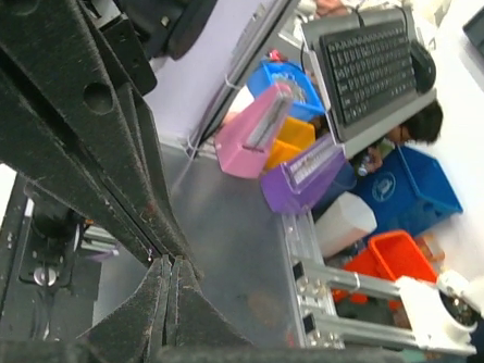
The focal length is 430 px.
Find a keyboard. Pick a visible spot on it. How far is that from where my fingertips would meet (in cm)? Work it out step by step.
Where the fingertips would meet: pixel (173, 269), depth ≈ 14.9 cm
Keyboard: pixel (369, 69), depth ≈ 64.0 cm
Ahead = object depth - fingertip depth = 64.0 - 14.9 = 49.1 cm
Right of the fingertips ≈ 27.4 cm
Down from the fingertips ≈ -24.1 cm
Straight-line distance = √(ahead² + right² + down²) = √(49.1² + 27.4² + (-24.1)²) = 61.2 cm
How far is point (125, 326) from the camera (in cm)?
8.8
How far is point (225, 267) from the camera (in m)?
0.770
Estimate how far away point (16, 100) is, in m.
0.109
